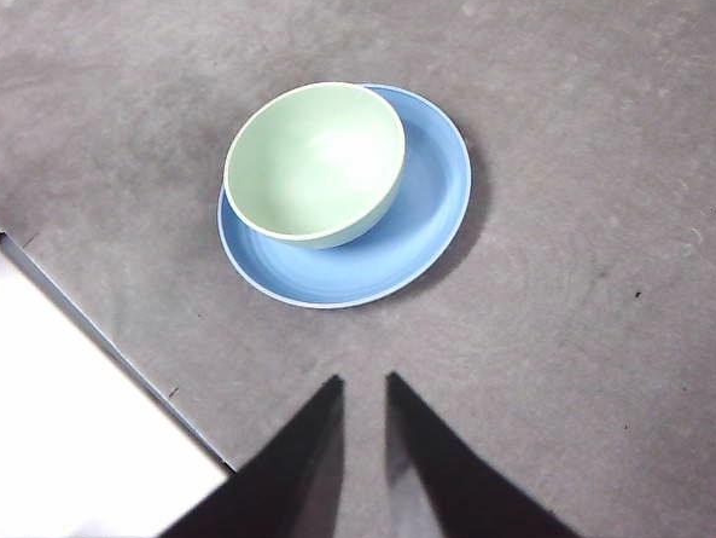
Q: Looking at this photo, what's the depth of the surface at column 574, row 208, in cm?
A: roughly 39.0 cm
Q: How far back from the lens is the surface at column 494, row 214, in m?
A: roughly 0.403 m
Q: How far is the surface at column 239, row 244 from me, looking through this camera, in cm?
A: roughly 42.4 cm
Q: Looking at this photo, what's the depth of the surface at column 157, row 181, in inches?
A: roughly 19.6 in
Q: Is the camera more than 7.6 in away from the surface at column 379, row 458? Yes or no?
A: yes
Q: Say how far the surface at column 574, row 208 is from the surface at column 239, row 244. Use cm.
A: roughly 25.1 cm
